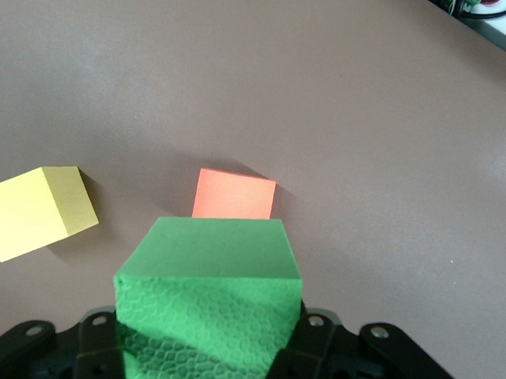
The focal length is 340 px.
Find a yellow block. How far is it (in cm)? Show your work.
Position in the image: (35, 212)
Endpoints: (22, 173), (49, 244)
Span in the image = √((49 - 22)² + (244 - 173)²) = 76 px
Real span ≈ 6.0 cm
Depth = focal length · real span / span in the image = 340 · 6.0 / 76 = 26.8 cm
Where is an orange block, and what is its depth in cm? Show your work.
Position in the image: (235, 194)
Endpoints: (195, 192), (272, 204)
Span in the image = √((272 - 195)² + (204 - 192)²) = 78 px
Real span ≈ 6.2 cm
Depth = focal length · real span / span in the image = 340 · 6.2 / 78 = 27.0 cm
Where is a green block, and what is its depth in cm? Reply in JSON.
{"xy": [208, 283], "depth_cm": 11.0}
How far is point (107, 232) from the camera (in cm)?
33.2
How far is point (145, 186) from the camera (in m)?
0.33
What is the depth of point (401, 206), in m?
0.33
